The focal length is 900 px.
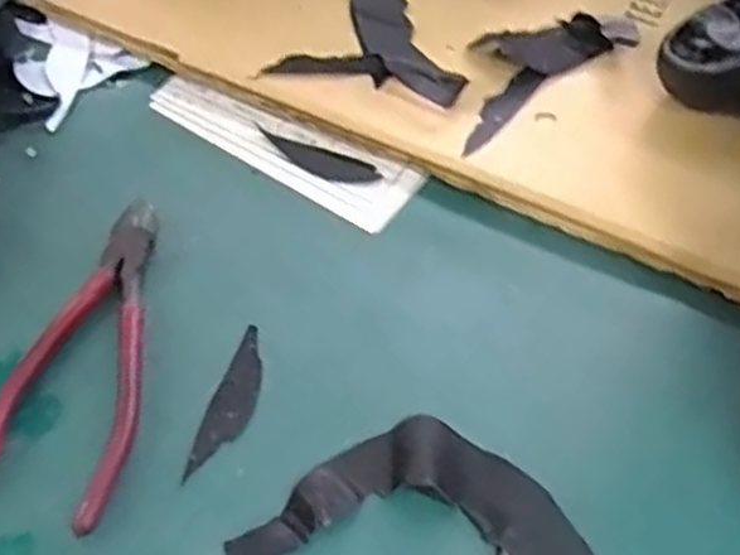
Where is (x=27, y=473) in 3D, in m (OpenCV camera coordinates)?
(-0.137, 0.078, 0.354)

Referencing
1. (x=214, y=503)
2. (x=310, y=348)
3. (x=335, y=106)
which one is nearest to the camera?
(x=214, y=503)

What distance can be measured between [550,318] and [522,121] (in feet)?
0.393

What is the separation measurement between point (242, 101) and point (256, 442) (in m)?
0.204

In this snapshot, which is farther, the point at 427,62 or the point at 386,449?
the point at 427,62

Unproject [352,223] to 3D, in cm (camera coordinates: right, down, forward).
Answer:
(-0.9, -2.6, 44.3)

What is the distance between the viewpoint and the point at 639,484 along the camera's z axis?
15.01 inches

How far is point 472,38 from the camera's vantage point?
1.730ft

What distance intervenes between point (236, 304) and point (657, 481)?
0.197m

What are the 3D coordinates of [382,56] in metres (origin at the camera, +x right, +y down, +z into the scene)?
(0.007, -0.121, 0.495)

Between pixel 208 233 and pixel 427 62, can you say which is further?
pixel 427 62

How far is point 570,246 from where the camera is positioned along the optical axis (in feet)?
1.463

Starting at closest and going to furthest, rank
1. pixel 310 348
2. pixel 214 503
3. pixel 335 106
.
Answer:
pixel 214 503 < pixel 310 348 < pixel 335 106

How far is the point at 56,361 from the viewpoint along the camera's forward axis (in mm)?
383

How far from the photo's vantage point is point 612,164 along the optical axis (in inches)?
18.61

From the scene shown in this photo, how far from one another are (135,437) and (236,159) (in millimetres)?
163

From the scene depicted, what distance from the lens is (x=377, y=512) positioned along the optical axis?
356mm

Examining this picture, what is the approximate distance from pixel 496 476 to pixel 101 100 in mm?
288

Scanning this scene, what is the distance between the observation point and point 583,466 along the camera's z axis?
384mm

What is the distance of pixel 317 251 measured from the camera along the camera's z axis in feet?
1.414

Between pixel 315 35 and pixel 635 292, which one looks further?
pixel 315 35

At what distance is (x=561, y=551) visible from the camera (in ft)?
1.171

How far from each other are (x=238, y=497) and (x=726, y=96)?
341mm
